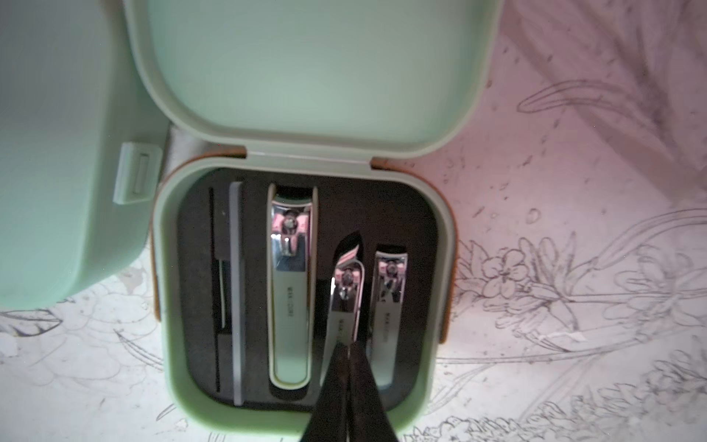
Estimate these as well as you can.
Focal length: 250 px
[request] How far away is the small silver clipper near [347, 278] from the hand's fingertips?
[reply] Around 3 cm, I'd say.
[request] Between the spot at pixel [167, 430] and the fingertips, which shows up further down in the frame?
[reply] In the frame, the spot at pixel [167, 430] appears further down.
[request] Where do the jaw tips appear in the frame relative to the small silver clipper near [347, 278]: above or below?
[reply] The jaw tips appear below the small silver clipper near [347, 278] in the frame.
